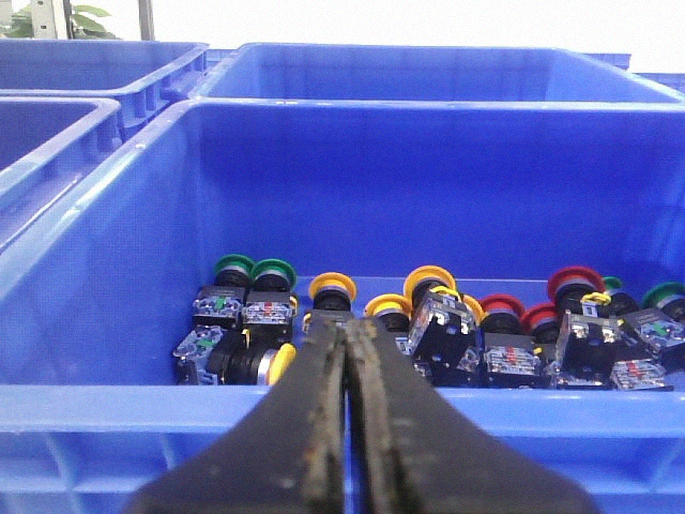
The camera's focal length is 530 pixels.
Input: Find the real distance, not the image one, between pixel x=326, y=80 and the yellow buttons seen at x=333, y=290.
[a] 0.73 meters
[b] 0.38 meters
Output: b
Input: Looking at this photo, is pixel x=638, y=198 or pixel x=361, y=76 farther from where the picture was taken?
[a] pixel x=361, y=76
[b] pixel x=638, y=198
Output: a
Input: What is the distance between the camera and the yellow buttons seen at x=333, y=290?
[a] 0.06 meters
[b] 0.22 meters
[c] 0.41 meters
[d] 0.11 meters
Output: c
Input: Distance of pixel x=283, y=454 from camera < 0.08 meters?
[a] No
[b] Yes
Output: b
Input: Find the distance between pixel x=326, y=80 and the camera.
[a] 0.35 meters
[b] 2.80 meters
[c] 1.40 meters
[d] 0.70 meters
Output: d
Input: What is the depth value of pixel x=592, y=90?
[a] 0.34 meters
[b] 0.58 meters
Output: b
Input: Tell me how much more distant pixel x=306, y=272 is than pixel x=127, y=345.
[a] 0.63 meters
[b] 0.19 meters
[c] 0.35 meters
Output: b
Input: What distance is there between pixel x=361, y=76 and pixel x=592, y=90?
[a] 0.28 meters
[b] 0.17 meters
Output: a
